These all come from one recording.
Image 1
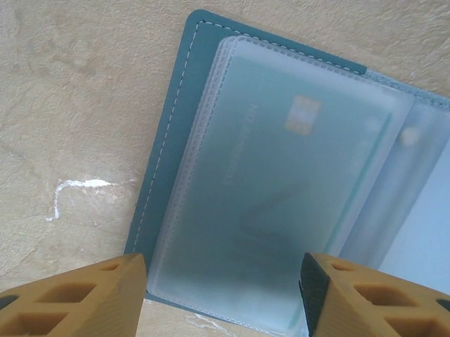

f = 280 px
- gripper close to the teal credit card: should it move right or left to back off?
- left
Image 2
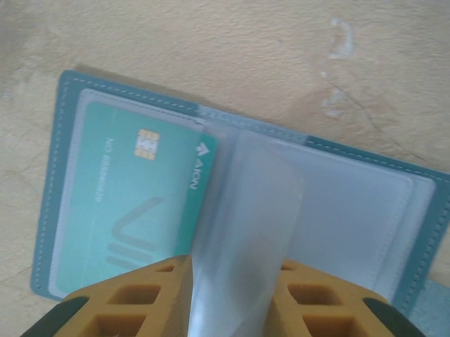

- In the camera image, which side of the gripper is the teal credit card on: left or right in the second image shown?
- left
